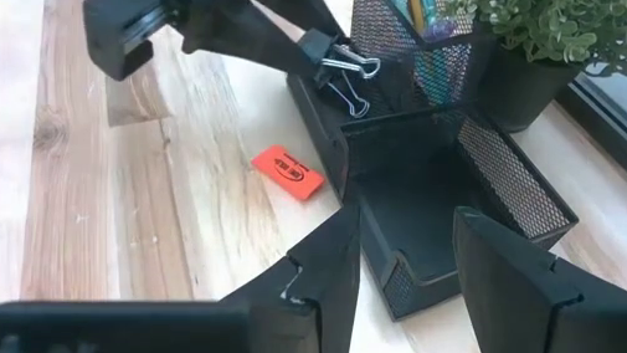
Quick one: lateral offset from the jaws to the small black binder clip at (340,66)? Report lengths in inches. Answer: Left 1.3 inches.
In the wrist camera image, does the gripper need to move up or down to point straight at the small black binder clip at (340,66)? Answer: Up.
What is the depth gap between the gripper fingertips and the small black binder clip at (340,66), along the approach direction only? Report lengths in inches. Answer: 7.6 inches.
